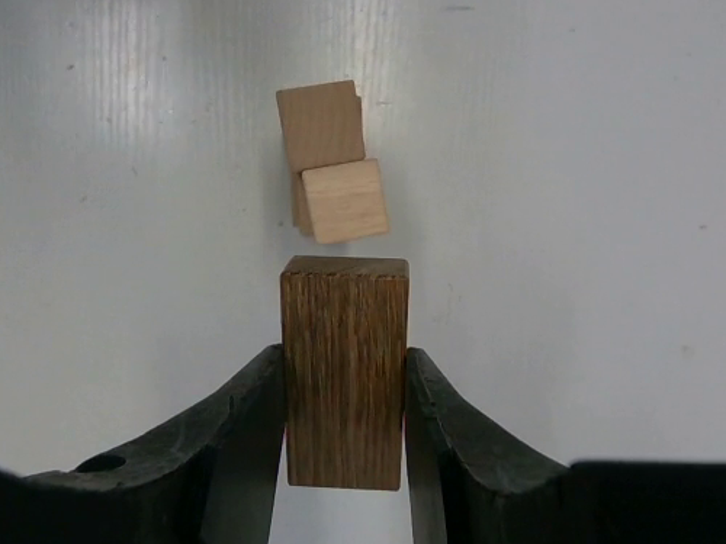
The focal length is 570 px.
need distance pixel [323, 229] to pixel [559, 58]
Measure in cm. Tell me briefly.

Measured in 3D, the distance from pixel [323, 229] to pixel [559, 58] is 20.9 cm.

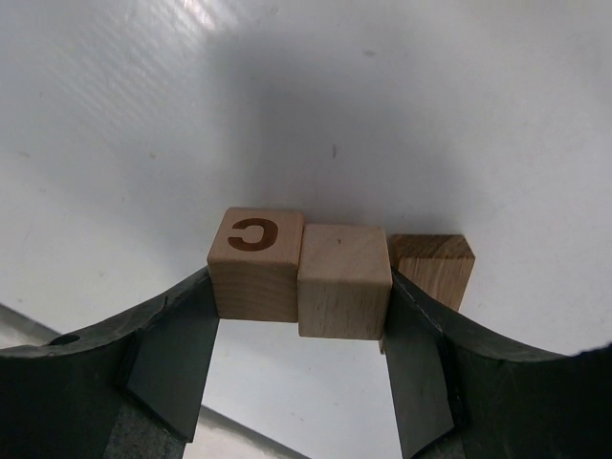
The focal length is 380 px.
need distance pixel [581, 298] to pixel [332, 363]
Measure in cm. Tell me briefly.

Measured in 3D, the distance from pixel [581, 298] to pixel [332, 363] is 12.2 cm.

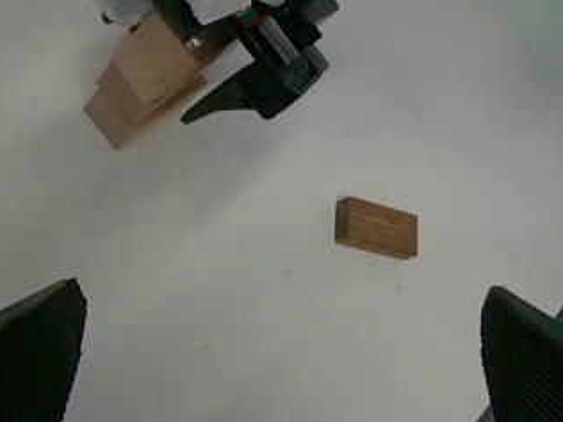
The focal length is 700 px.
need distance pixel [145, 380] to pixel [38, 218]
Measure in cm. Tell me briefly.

Measured in 3D, the distance from pixel [145, 380] to pixel [38, 218] is 10.2 cm.

